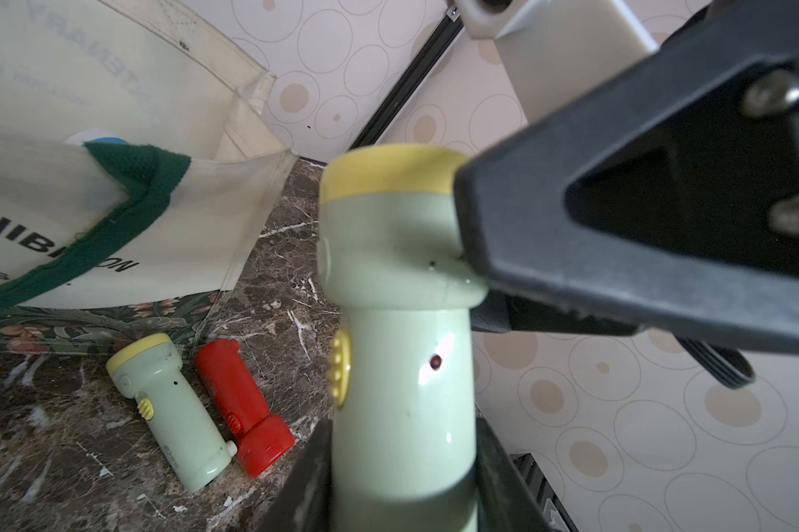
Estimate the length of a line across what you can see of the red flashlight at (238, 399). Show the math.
True size ~ 11.9 cm
Endpoints: (207, 344), (273, 462)
Size in pixels = sqrt((273 - 207)**2 + (462 - 344)**2) = 135 px
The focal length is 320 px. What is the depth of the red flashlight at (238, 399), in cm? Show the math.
Distance = focal length * true size / size in pixels = 320 * 11.9 / 135 = 28.2 cm
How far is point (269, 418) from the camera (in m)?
0.295
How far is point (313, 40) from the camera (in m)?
0.548
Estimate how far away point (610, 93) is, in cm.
5.1
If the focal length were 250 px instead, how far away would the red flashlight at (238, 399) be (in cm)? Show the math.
Distance = focal length * true size / size in pixels = 250 * 11.9 / 135 = 22.0 cm
